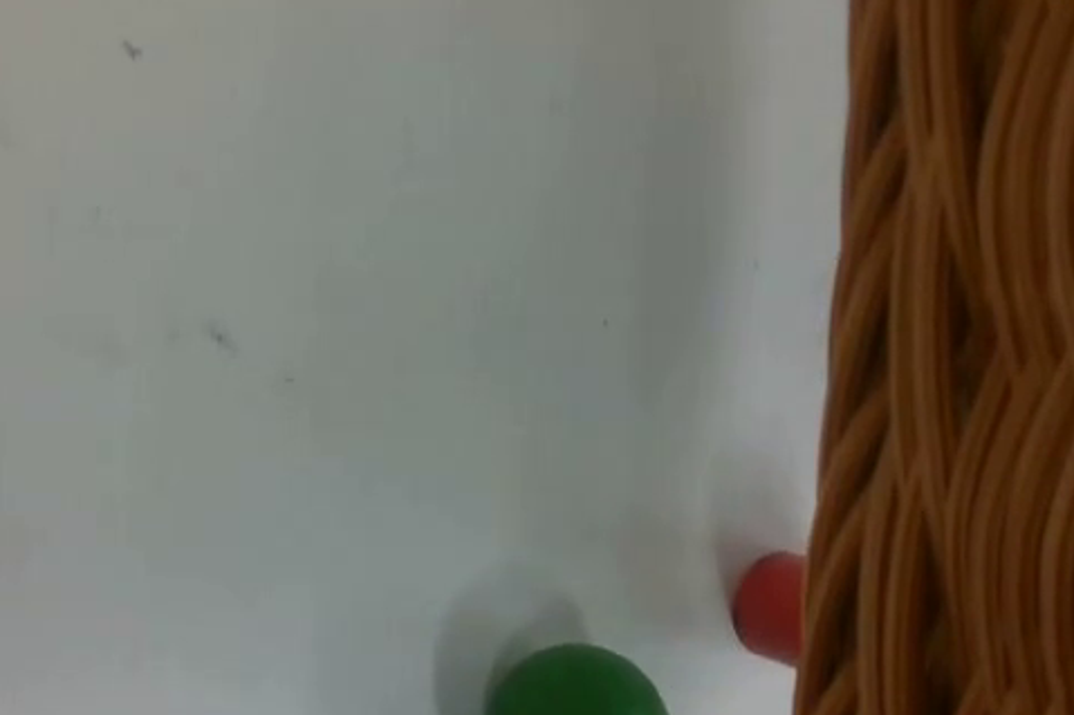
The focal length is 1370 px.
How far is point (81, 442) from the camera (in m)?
0.281
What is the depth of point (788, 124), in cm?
34.8
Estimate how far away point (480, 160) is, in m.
0.312
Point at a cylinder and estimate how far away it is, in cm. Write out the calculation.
Pixel: (765, 606)
Edges: (764, 654), (768, 553)
Size in pixels = sqrt((768 - 764)^2 + (654 - 553)^2) = 101 px
Actual size ≈ 2.6 cm
Depth = focal length * actual size / size in pixels = 1370 * 2.6 / 101 = 35.3 cm
